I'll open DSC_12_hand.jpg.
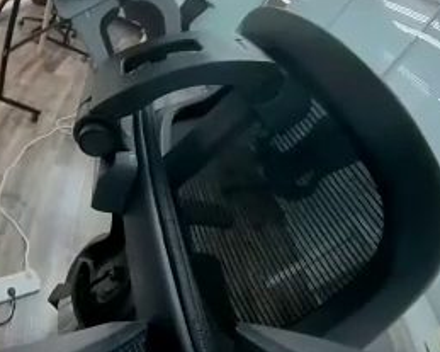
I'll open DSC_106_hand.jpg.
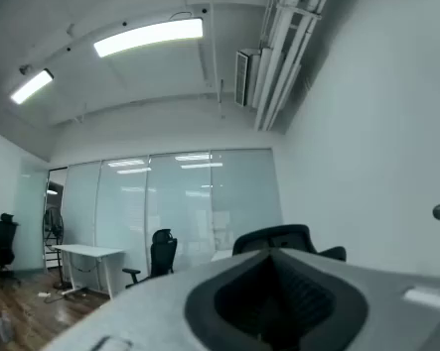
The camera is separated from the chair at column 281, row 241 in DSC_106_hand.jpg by 43 centimetres.
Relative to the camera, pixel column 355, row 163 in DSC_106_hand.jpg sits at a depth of 88 centimetres.
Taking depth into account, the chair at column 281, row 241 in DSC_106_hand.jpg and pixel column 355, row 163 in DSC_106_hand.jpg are 104 centimetres apart.
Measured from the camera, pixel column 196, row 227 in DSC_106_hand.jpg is 220 centimetres away.
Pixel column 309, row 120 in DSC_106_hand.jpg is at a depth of 158 centimetres.
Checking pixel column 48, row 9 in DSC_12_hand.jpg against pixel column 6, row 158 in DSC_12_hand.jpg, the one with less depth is pixel column 6, row 158 in DSC_12_hand.jpg.
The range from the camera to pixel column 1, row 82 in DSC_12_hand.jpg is 110 centimetres.
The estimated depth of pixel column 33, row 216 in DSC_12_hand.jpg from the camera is 96 centimetres.
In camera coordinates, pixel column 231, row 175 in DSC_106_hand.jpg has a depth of 237 centimetres.
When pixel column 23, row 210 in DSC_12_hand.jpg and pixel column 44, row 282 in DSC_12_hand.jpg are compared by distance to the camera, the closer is pixel column 44, row 282 in DSC_12_hand.jpg.
